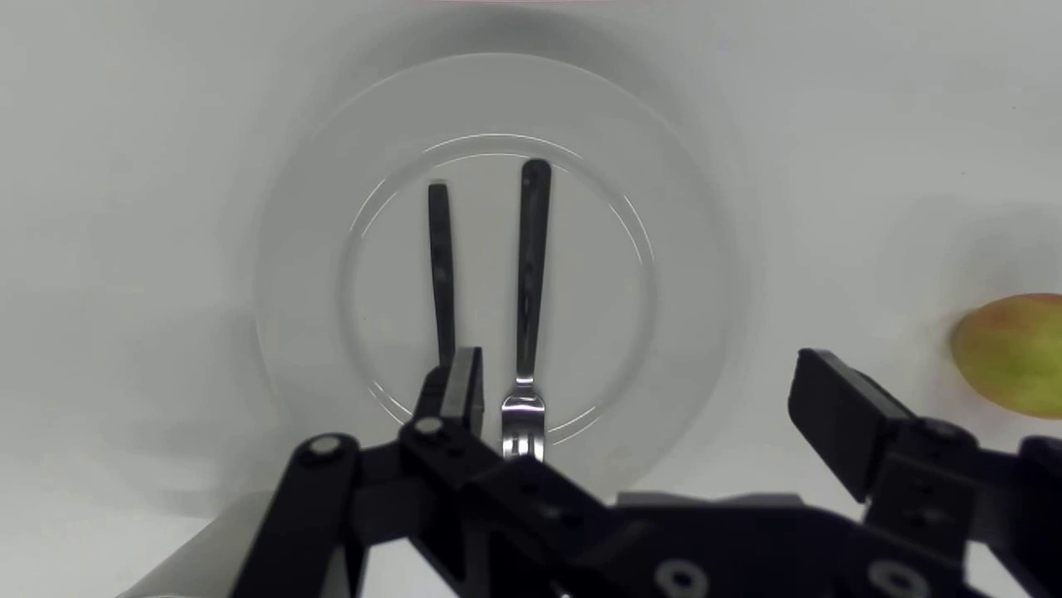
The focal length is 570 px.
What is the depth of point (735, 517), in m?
0.086
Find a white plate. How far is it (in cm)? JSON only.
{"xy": [489, 267], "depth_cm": 31.7}
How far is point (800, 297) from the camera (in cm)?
33.9
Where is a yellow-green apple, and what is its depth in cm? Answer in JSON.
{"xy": [1015, 358], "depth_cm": 30.0}
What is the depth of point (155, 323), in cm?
32.1
